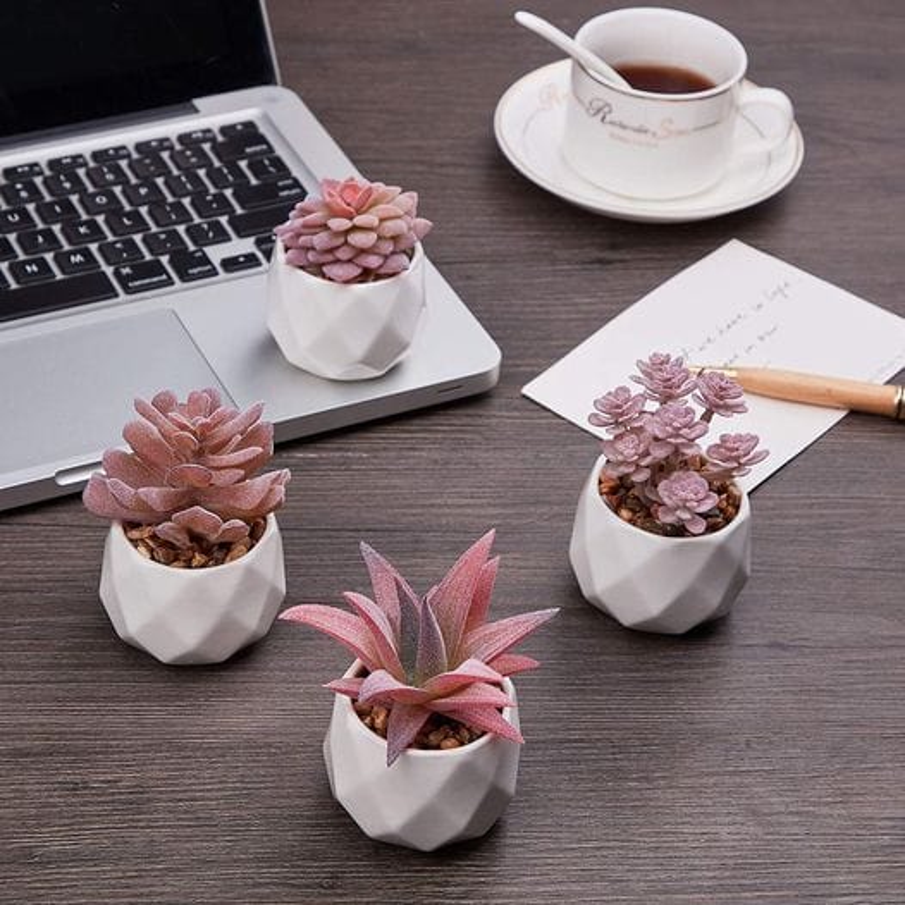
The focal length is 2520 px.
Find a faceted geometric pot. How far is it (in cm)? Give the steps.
Position in the image: (418, 781)
Endpoints: (327, 768), (511, 795)
Apparent span = √((511 - 327)² + (795 - 768)²) = 186 px
Physical span ≈ 6.4 cm
Depth = focal length · physical span / apparent span = 2520 · 6.4 / 186 = 86.7 cm
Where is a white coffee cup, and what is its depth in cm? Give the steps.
Position in the image: (664, 121)
Endpoints: (566, 117), (785, 95)
Apparent span = √((785 - 566)² + (117 - 95)²) = 220 px
Physical span ≈ 10.0 cm
Depth = focal length · physical span / apparent span = 2520 · 10.0 / 220 = 114.5 cm
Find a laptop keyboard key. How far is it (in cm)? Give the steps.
Position in the image: (267, 193)
Endpoints: (233, 197), (301, 188)
Apparent span = √((301 - 233)² + (197 - 188)²) = 69 px
Physical span ≈ 3.1 cm
Depth = focal length · physical span / apparent span = 2520 · 3.1 / 69 = 113.2 cm
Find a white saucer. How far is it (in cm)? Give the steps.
Position in the image: (553, 174)
Endpoints: (494, 126), (783, 188)
Apparent span = √((783 - 494)² + (188 - 126)²) = 296 px
Physical span ≈ 13.9 cm
Depth = focal length · physical span / apparent span = 2520 · 13.9 / 296 = 118.3 cm
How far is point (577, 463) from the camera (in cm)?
103.1
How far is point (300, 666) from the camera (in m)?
0.947
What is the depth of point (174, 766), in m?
0.914
